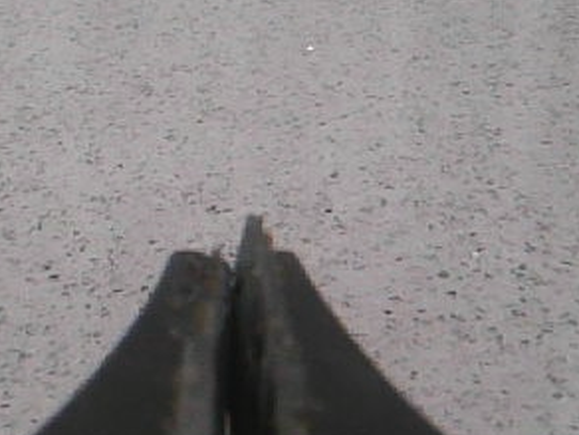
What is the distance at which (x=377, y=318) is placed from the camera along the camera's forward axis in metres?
0.240

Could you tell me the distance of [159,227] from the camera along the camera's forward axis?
0.270 meters

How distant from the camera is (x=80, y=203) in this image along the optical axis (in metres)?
0.280

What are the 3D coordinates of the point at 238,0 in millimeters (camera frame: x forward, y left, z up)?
(418, 22, 94)

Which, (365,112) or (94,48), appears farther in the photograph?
(94,48)

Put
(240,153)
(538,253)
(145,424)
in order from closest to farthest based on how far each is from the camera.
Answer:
(145,424) → (538,253) → (240,153)

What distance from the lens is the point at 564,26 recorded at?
395 mm

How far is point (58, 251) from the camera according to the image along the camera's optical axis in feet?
0.854

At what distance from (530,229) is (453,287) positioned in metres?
0.036

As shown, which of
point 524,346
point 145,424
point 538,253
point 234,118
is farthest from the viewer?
point 234,118

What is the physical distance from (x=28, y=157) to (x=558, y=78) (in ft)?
0.621

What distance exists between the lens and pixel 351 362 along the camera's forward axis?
0.095 m

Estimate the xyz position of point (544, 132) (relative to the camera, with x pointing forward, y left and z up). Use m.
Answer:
(0.320, -0.083, 0.028)

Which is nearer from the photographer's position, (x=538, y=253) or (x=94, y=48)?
(x=538, y=253)

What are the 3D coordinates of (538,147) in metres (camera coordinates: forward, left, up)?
(0.311, -0.078, 0.022)

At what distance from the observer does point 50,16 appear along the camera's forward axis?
0.400 metres

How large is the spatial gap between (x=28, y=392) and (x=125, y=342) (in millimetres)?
130

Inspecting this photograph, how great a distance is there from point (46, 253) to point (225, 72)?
12.2 centimetres

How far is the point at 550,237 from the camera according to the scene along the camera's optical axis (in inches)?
10.63

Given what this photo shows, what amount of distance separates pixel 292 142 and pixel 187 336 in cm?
21.7

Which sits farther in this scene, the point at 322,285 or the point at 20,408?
the point at 322,285

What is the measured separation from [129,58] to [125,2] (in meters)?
0.061

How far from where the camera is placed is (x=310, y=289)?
0.364ft
